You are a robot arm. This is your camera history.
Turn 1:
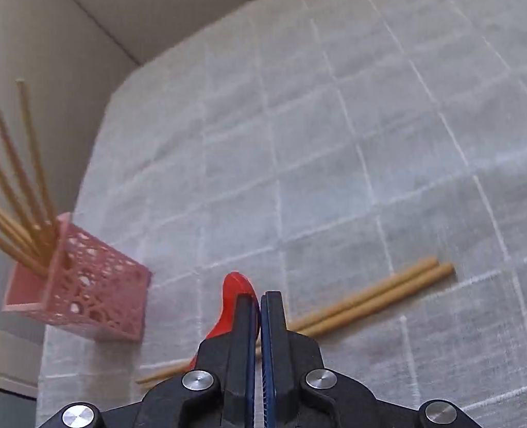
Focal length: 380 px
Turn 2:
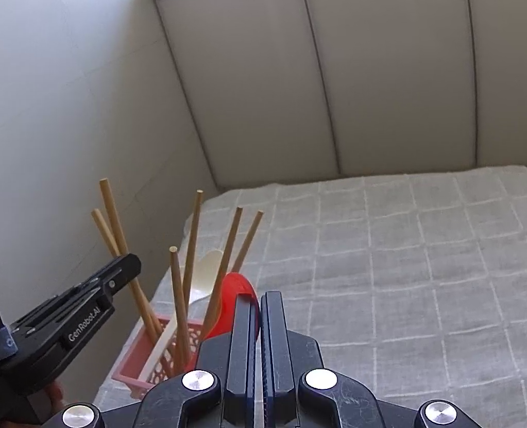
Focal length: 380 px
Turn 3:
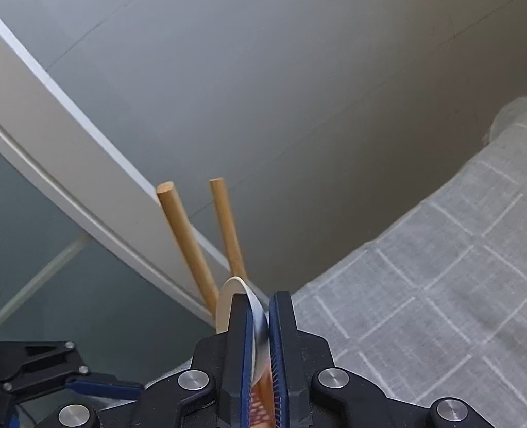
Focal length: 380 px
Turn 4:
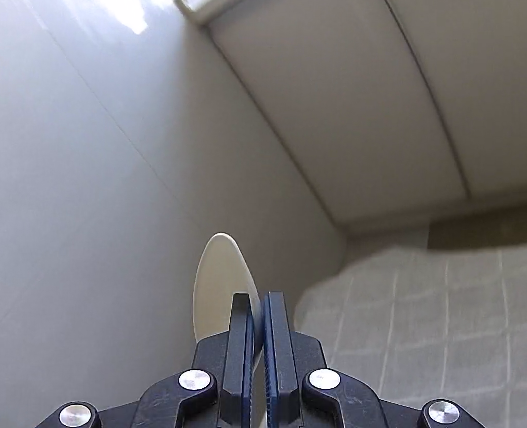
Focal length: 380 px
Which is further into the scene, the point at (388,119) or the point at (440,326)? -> the point at (388,119)
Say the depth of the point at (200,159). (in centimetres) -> around 73.1 cm
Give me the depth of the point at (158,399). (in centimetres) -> around 6.1 cm
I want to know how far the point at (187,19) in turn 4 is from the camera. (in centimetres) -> around 75.1 cm
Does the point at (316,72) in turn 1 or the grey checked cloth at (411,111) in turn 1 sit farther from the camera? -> the point at (316,72) in turn 1
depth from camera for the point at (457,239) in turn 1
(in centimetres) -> around 20.3 cm
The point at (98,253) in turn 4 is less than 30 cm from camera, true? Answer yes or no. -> no
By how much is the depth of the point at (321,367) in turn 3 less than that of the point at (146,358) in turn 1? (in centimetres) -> 20.4 cm
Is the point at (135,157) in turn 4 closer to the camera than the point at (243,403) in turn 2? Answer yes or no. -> no
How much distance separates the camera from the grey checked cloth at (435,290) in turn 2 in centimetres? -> around 38.9 cm
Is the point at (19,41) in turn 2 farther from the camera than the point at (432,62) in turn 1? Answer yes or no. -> yes
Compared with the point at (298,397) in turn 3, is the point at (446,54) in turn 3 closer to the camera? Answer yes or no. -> no
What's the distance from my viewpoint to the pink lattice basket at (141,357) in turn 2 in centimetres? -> around 30.3 cm
